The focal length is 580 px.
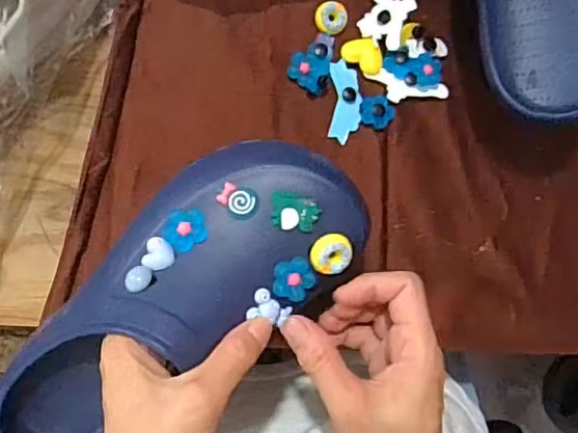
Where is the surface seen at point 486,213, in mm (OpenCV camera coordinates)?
(148, -2, 444)

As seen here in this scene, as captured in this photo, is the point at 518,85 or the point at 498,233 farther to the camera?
the point at 498,233

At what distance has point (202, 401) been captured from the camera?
272 millimetres

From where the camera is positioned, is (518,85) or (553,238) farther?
(553,238)

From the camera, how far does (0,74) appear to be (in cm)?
36.4

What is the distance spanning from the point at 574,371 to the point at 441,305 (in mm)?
603

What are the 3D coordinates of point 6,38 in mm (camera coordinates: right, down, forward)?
(-174, -109, 353)

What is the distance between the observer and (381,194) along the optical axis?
434 mm

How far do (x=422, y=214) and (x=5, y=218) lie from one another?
29.9 cm

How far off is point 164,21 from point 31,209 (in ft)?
0.556

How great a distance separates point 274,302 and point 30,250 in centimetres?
18.7

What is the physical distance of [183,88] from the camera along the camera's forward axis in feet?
1.423

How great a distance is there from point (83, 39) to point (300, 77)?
162 millimetres

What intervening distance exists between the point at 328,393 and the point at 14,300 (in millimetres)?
228

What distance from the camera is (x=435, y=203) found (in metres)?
0.442

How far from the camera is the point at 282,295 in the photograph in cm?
32.4

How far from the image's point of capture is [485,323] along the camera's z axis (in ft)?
1.395

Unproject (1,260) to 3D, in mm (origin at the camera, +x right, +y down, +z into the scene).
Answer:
(-197, 30, 391)

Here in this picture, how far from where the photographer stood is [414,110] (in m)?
0.448

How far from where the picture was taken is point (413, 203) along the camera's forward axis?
0.438 m
